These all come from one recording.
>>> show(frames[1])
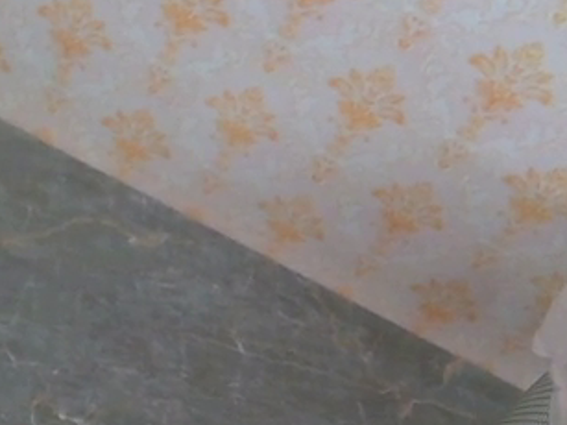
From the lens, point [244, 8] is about 502 mm away.
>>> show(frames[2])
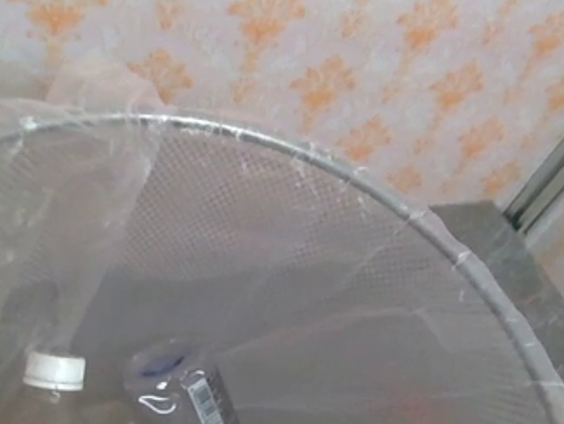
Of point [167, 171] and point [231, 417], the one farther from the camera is point [231, 417].
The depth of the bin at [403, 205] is 297 mm.
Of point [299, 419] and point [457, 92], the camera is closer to point [299, 419].
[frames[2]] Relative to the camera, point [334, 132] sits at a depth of 611 mm.
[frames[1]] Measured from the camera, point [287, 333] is 554 mm away.
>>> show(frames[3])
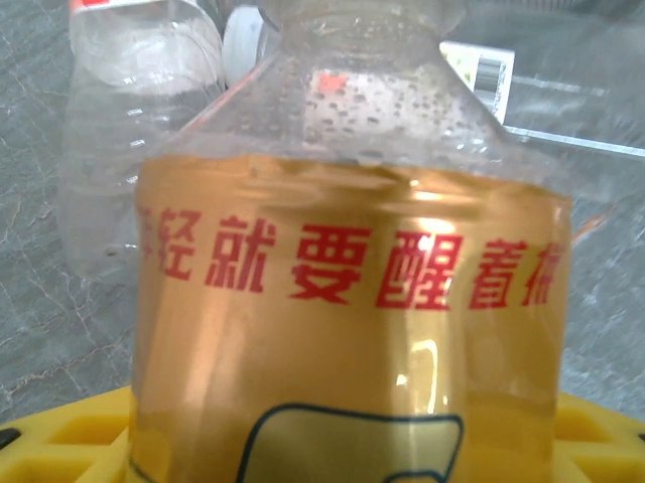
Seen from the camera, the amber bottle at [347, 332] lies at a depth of 52 mm.
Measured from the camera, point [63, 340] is 183 mm away.
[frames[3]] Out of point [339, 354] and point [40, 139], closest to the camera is point [339, 354].
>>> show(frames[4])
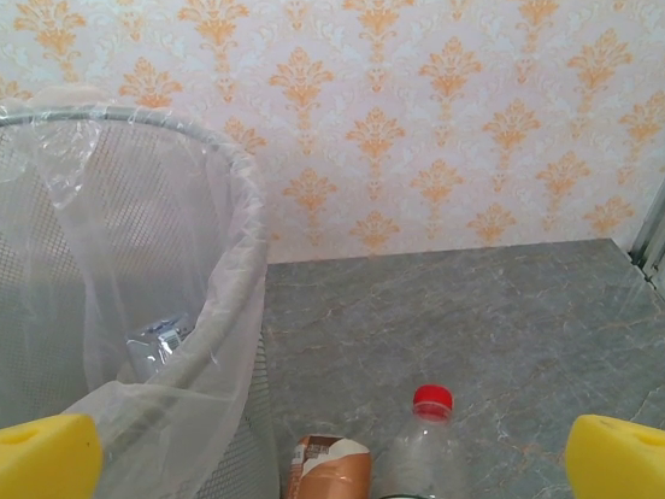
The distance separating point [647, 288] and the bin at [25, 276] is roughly 601 mm.
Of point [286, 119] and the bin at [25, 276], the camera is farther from point [286, 119].
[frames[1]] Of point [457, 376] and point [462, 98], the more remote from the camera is point [457, 376].
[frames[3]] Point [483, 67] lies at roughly 154 mm from the camera.
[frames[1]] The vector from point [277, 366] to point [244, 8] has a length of 253 mm.
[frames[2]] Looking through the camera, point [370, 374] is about 315 mm away.
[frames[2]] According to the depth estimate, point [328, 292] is 329 mm from the camera.
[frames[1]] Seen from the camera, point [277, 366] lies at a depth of 527 mm.
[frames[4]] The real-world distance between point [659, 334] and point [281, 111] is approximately 443 mm.
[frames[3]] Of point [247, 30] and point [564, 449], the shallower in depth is point [564, 449].
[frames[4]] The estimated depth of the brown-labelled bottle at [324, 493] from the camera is 310 mm.
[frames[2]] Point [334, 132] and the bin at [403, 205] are 321 mm apart.
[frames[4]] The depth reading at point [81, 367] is 377 mm.
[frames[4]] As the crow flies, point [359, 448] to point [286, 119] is 313 mm.
